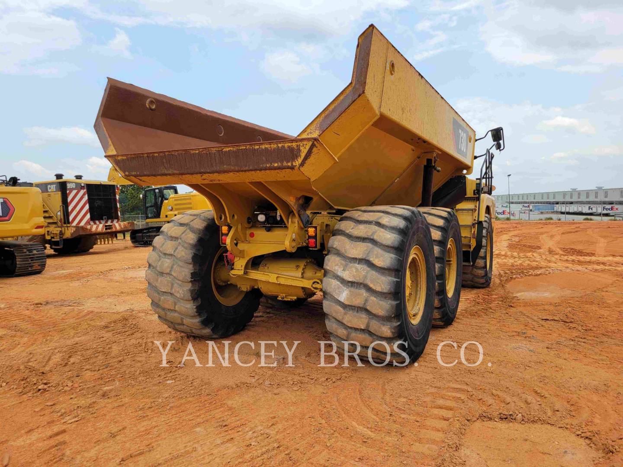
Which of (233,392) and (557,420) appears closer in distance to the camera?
(557,420)

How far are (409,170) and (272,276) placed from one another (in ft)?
6.44

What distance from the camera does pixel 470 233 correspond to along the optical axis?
6109mm

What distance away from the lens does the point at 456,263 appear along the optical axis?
497cm

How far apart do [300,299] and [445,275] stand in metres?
1.84

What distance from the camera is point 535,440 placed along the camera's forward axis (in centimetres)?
232

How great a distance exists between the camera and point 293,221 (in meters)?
3.44

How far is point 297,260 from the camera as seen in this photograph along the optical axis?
368cm

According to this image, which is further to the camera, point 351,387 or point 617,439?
point 351,387

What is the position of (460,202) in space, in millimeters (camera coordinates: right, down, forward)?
(2200, -458, 6199)

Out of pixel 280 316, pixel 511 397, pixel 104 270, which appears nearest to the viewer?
pixel 511 397

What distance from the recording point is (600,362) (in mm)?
3471

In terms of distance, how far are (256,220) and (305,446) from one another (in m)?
2.09

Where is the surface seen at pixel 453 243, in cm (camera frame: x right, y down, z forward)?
(165, 12, 486)

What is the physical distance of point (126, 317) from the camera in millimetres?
5199

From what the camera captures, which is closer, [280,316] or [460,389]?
[460,389]

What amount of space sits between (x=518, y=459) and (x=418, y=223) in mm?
1756

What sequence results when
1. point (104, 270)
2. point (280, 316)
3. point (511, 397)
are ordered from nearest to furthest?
point (511, 397), point (280, 316), point (104, 270)

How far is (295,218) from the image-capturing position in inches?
135

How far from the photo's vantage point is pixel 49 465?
7.14 ft

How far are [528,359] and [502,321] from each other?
1.33m

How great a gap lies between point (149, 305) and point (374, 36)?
4829 mm

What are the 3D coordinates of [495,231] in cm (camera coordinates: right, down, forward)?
(959, -12, 2188)
